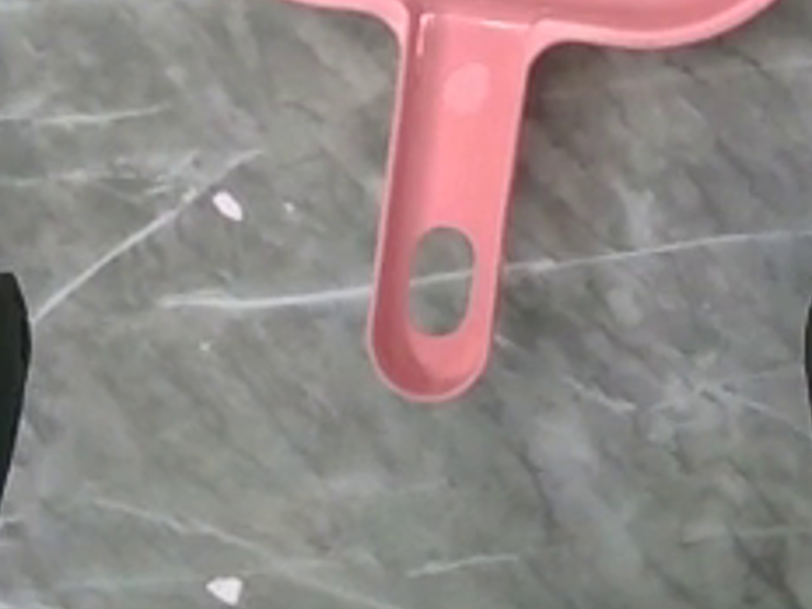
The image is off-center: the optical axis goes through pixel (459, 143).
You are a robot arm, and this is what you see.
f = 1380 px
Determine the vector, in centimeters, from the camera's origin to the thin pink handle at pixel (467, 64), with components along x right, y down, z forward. (0.2, -1.6, 28.4)
